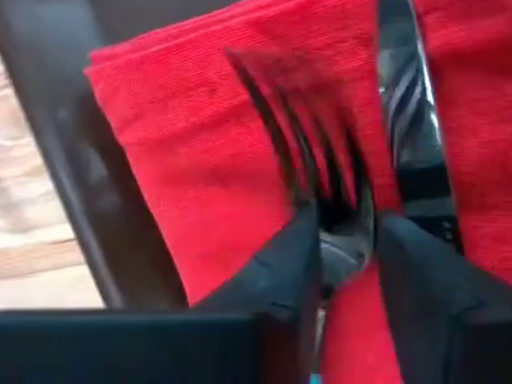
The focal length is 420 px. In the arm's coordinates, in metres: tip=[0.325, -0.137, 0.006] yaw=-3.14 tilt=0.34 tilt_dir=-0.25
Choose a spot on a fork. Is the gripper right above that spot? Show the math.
Fork: at (345, 209)
Going straight down, the gripper lands at: (353, 228)
Offset right in the picture ≈ -0.001 m
Offset up in the picture ≈ 0.008 m
Picture right, in the arm's axes = (cos(yaw), sin(yaw)) = (cos(-3.14), sin(-3.14)) = (-1.000, -0.002)
Picture up, in the arm's axes = (-sin(yaw), cos(yaw)) = (0.002, -1.000)
Move = offset right · picture right + offset up · picture up = -0.001 · (-1.000, -0.002) + 0.008 · (0.002, -1.000) = (0.001, -0.008) m
Target = tip + move = (0.325, -0.137) + (0.001, -0.008) = (0.326, -0.145) m
Distance to move = √(0.001² + (-0.008)²) = 0.008 m
Lined up (within 0.02 m)? 0.008 < 0.02, so yes
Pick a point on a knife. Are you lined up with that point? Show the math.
Knife: at (405, 86)
Going straight down, the gripper lands at: (353, 228)
Offset right in the picture ≈ 0.012 m
Offset up in the picture ≈ 0.038 m
Picture right, in the arm's axes = (cos(yaw), sin(yaw)) = (cos(-3.14), sin(-3.14)) = (-1.000, -0.002)
Picture up, in the arm's axes = (-sin(yaw), cos(yaw)) = (0.002, -1.000)
Move = offset right · picture right + offset up · picture up = 0.012 · (-1.000, -0.002) + 0.038 · (0.002, -1.000) = (-0.012, -0.038) m
Target = tip + move = (0.325, -0.137) + (-0.012, -0.038) = (0.313, -0.175) m
Distance to move = √((-0.012)² + (-0.038)²) = 0.040 m
Lined up (within 0.02 m)? 0.040 ≥ 0.02, so no
